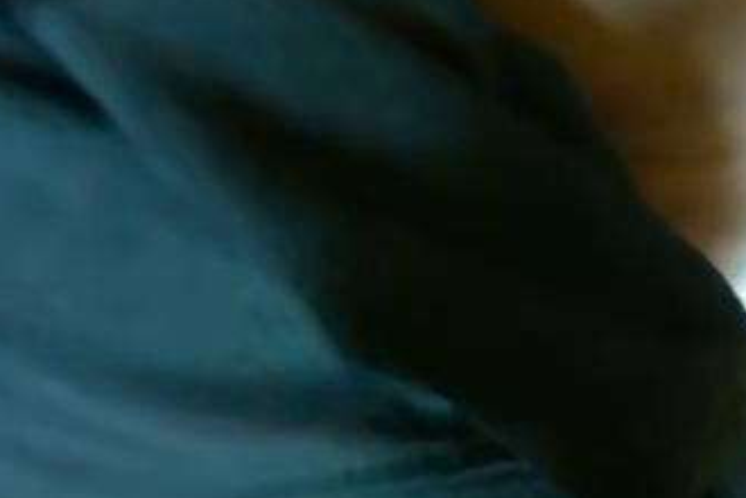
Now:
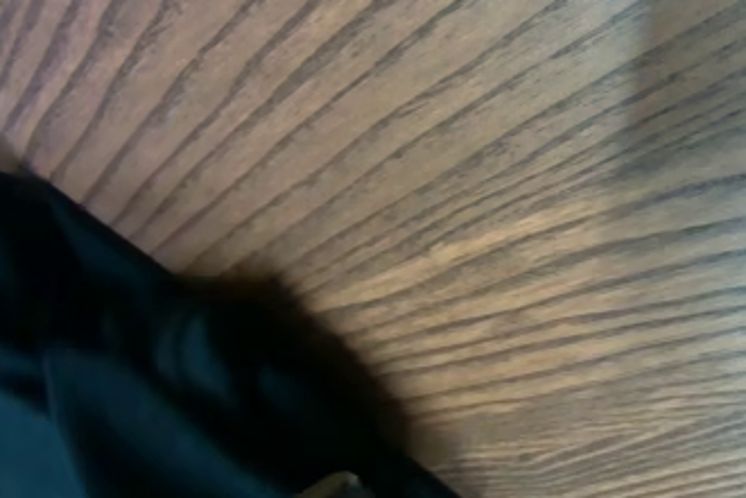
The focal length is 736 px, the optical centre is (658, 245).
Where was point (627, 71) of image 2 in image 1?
out of view
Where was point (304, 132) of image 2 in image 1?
out of view
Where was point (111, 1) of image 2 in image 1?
out of view
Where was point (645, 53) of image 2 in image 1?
out of view
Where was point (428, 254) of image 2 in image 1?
out of view
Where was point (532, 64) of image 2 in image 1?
out of view
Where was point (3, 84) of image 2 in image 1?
out of view
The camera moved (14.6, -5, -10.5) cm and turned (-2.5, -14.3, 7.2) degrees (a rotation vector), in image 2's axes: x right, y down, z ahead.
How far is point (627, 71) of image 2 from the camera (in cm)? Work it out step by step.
Same point in image 1: out of view, so can't triangulate
Estimated depth ≈ 14.2 cm
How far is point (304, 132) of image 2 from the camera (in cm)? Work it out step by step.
Same point in image 1: out of view, so can't triangulate
Estimated depth ≈ 17.6 cm
